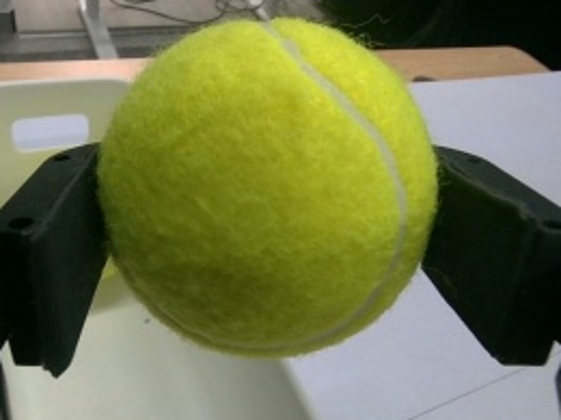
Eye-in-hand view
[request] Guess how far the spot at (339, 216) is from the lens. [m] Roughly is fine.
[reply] 0.06 m
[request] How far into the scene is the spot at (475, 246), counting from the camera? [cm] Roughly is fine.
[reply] 9 cm
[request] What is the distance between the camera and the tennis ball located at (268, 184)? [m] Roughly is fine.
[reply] 0.06 m
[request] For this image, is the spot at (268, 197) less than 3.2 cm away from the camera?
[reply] No
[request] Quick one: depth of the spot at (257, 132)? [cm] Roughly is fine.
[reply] 6 cm
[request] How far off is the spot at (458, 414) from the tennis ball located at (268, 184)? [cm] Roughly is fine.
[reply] 26 cm
